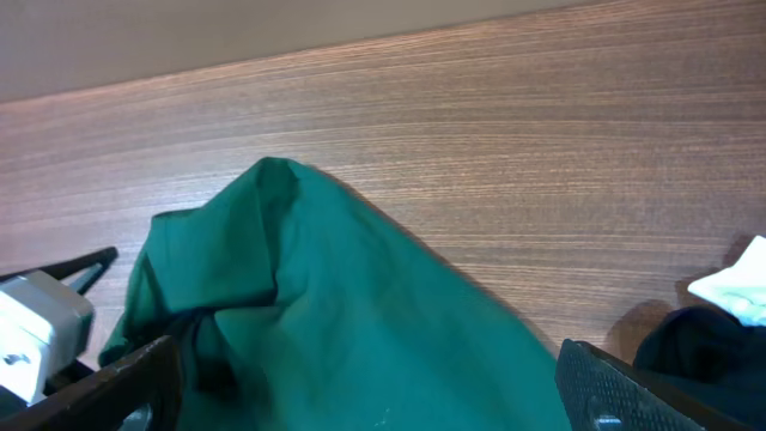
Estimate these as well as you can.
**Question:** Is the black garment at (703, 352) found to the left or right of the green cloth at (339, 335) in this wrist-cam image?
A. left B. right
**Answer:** B

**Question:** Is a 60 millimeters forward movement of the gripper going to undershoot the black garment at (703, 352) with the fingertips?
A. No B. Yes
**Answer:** B

